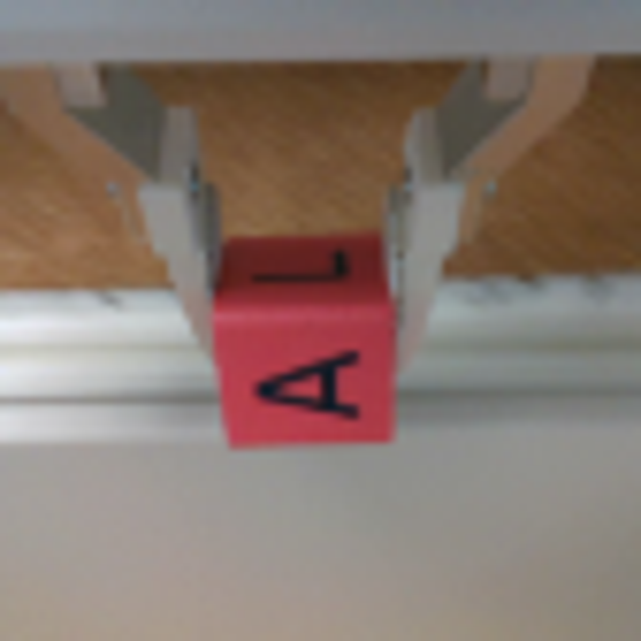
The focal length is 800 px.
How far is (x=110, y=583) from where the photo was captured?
0.22 m

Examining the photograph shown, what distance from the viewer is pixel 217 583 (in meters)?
0.22

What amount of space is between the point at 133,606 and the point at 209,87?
0.20m

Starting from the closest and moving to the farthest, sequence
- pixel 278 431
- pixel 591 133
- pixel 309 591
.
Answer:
pixel 278 431 → pixel 309 591 → pixel 591 133

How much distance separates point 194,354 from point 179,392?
0.047 ft

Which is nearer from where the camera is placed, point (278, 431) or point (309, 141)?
point (278, 431)

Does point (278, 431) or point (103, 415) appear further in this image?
point (103, 415)

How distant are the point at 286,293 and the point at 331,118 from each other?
5.87 inches

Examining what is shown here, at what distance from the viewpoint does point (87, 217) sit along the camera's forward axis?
0.856ft

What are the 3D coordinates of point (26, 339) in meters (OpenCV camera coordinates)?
(-0.093, 0.006, 0.248)

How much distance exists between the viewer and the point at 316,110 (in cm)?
30.2

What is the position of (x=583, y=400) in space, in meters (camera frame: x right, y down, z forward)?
(0.071, 0.022, 0.225)

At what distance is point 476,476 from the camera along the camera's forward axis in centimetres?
22.5

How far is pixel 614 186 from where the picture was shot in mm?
265

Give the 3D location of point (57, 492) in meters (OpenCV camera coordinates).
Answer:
(-0.075, 0.047, 0.223)

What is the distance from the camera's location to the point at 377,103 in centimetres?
30.3

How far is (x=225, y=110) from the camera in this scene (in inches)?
12.02

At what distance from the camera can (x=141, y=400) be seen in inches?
9.05

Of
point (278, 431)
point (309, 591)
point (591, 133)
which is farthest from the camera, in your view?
point (591, 133)

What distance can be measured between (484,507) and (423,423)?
29 millimetres

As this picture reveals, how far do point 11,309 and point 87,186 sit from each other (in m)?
0.05

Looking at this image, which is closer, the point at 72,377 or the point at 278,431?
the point at 278,431

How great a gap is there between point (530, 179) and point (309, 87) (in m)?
0.10
